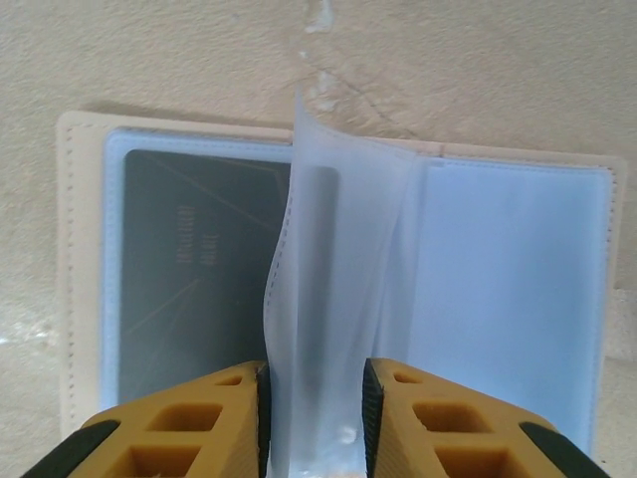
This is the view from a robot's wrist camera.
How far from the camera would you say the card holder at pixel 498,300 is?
12.2 cm
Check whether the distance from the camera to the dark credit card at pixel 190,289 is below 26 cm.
yes
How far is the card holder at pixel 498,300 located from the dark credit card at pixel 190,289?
9.3 cm
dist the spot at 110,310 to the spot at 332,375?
6.5 cm
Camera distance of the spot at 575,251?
12.3 cm
